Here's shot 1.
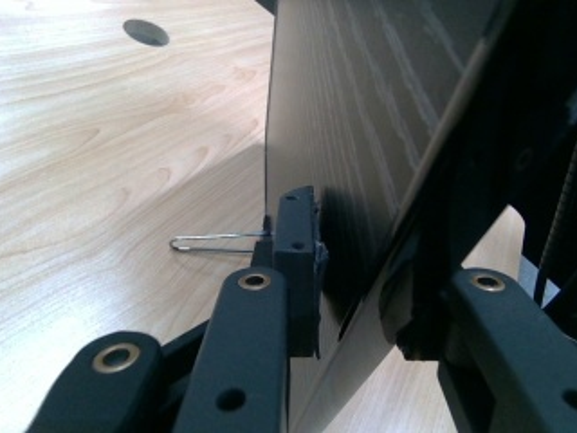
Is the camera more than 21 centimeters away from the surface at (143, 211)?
Yes
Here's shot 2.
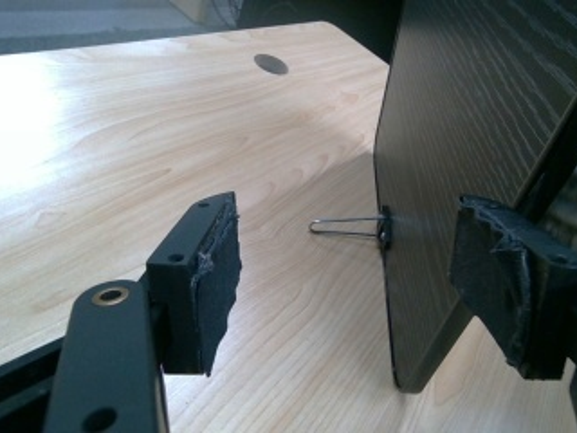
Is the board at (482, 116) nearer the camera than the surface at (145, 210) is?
Yes
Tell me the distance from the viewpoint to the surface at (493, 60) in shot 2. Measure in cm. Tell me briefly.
17.5 centimeters or so.
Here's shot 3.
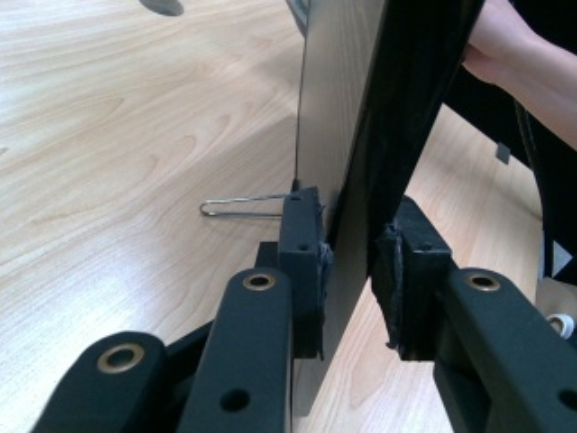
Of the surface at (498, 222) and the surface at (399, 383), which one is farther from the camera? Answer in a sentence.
The surface at (498, 222) is deeper.
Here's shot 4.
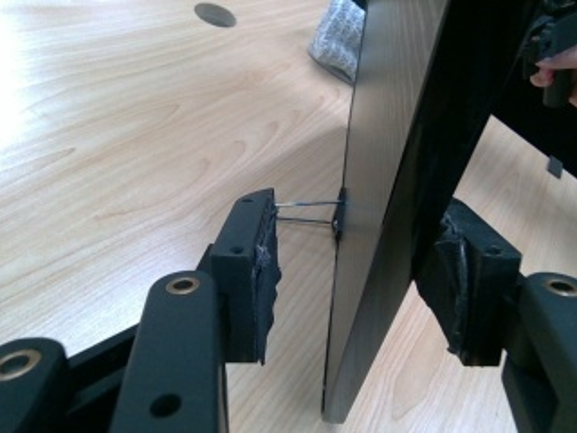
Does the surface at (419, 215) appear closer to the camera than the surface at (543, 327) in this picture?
No
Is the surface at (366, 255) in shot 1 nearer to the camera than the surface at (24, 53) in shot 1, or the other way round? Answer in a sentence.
That would be the surface at (366, 255) in shot 1.
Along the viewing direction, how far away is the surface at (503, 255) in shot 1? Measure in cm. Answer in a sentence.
Its depth is about 47.8 centimeters.
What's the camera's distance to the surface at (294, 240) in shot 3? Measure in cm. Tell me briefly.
Around 8.5 centimeters.
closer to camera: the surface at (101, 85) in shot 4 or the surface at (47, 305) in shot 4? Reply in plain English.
The surface at (47, 305) in shot 4, by the look of it.
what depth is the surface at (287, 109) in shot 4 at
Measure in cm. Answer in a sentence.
It's about 39.8 centimeters away.
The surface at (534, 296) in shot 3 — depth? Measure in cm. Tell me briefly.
Roughly 39.4 centimeters from the viewpoint.
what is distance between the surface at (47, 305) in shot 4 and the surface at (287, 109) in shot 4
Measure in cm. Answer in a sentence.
It's about 27.2 centimeters.
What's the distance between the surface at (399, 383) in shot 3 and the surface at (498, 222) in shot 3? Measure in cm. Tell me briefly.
About 26.4 centimeters, straight-line.
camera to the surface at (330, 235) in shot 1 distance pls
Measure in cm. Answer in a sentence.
The camera is 10.6 centimeters from the surface at (330, 235) in shot 1.
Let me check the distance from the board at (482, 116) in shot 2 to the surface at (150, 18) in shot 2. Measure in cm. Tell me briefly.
About 206.0 centimeters apart.
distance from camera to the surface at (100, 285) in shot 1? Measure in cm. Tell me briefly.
Roughly 25.5 centimeters.
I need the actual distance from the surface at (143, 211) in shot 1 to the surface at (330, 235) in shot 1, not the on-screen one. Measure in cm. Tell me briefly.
About 23.0 centimeters, straight-line.
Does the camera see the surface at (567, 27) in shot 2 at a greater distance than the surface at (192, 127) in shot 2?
No
